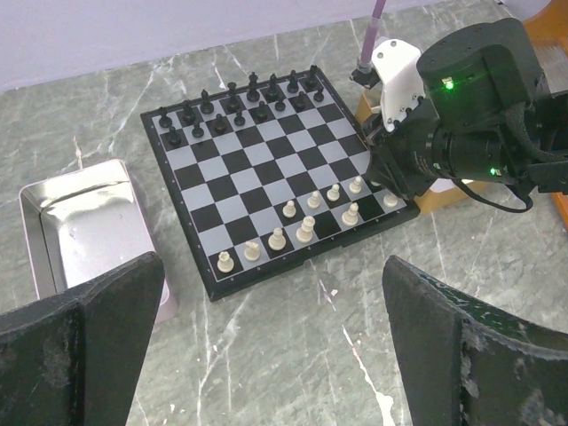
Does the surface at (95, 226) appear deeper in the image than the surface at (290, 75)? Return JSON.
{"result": false}
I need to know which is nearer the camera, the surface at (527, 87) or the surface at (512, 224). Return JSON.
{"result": "surface at (527, 87)"}
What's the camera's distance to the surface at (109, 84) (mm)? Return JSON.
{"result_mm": 575}
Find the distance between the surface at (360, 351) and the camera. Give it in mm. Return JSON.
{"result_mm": 412}
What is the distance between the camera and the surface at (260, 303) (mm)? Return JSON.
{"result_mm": 429}
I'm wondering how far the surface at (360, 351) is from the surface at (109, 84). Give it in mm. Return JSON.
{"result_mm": 512}
